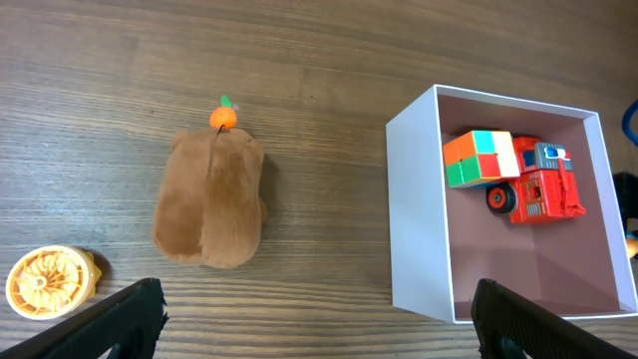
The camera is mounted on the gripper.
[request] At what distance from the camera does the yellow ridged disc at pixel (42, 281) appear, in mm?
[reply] I'd estimate 225 mm.
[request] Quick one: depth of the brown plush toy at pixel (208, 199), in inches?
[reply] Roughly 8.1 in from the viewpoint.
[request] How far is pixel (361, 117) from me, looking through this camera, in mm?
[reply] I'd say 353 mm.
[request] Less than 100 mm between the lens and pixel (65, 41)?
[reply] nope
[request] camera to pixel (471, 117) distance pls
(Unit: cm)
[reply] I'd estimate 32.6 cm.
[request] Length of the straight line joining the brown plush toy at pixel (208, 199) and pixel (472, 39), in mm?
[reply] Roughly 401 mm in a straight line.
